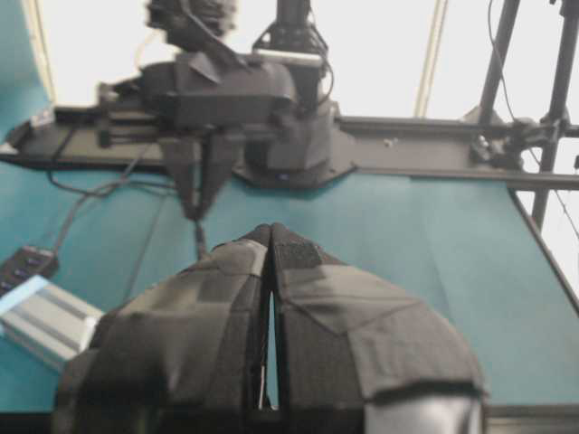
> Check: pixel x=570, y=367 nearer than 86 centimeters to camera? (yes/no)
yes
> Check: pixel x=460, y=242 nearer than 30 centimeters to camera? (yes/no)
no
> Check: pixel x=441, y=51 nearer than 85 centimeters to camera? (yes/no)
no
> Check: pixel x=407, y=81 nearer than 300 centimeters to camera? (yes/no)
yes
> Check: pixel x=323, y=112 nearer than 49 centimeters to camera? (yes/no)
no
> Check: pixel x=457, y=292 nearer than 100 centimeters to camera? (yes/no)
yes
